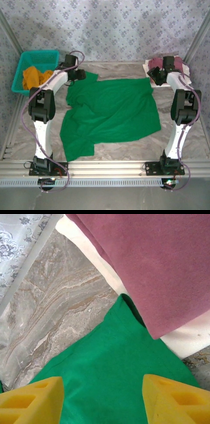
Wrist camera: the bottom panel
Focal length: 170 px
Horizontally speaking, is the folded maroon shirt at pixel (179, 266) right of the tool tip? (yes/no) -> Yes.
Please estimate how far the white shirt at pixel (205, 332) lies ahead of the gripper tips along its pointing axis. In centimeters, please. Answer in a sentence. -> Along the tool axis, the white shirt at pixel (205, 332) sits beyond the tool tip by 4.4 cm.
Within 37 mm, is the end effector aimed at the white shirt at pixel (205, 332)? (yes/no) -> No.
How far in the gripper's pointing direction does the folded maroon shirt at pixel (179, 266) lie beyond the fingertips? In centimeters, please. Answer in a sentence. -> The folded maroon shirt at pixel (179, 266) lies ahead of the gripper tips, along the gripper axis, by 4.1 cm.
